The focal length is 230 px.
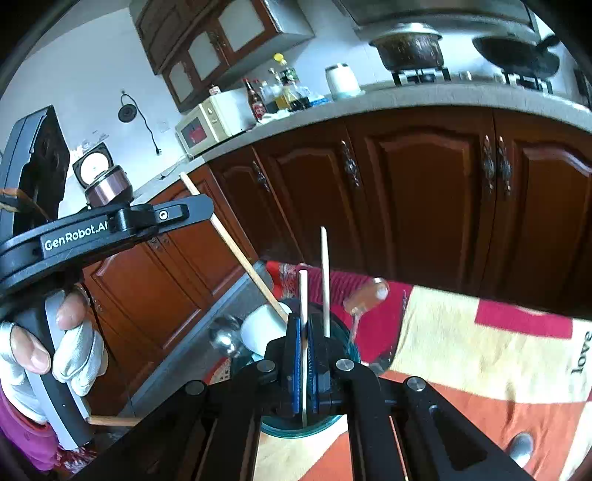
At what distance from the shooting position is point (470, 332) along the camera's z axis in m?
0.206

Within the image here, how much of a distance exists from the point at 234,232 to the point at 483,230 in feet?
3.827

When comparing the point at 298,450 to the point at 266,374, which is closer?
the point at 266,374

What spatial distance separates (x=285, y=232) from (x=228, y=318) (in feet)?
2.826

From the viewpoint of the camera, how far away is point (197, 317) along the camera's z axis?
1.162m

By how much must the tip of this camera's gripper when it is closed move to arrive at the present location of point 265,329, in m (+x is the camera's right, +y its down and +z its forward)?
(-0.031, 0.026, 0.077)

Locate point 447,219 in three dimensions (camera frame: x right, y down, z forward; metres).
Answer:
(0.423, -0.124, 0.539)

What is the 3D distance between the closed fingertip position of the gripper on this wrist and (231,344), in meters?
0.102

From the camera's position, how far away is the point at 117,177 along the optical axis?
774mm

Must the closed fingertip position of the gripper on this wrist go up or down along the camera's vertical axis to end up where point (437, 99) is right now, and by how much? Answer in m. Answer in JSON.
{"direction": "up", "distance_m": 0.392}

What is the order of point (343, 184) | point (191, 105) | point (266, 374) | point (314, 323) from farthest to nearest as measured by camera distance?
point (191, 105) → point (343, 184) → point (314, 323) → point (266, 374)

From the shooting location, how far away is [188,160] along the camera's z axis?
1415mm

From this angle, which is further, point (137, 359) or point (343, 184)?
point (137, 359)

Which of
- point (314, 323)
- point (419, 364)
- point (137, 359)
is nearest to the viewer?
point (314, 323)

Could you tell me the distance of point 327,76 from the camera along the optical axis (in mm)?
577

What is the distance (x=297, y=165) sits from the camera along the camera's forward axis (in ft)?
2.435

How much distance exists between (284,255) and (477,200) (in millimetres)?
939

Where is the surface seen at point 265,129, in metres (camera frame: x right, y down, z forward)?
(-0.110, -0.457, 0.680)

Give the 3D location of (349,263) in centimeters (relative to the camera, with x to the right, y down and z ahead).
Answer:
(21.7, 0.1, 94.3)

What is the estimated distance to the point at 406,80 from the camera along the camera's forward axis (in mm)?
526

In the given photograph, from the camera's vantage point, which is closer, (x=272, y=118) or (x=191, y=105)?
(x=272, y=118)

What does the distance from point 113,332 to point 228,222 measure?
2.823ft

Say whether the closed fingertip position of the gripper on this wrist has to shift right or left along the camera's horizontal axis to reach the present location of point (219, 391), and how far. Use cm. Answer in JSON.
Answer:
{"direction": "left", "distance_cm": 2.9}

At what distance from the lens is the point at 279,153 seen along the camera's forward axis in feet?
2.444

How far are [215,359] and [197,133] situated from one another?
1316 mm

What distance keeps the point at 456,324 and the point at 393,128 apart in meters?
0.482

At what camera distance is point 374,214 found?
0.698 meters
